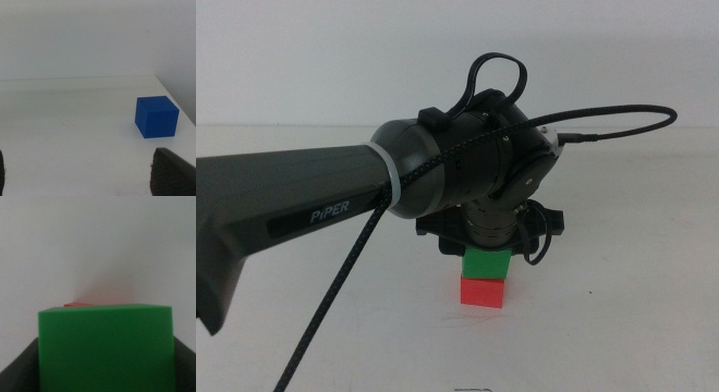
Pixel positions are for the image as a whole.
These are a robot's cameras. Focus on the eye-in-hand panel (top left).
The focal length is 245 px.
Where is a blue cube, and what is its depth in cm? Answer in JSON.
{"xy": [156, 116], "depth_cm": 37.9}
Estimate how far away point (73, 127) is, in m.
0.440
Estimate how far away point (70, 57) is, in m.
0.630
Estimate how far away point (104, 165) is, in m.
0.348
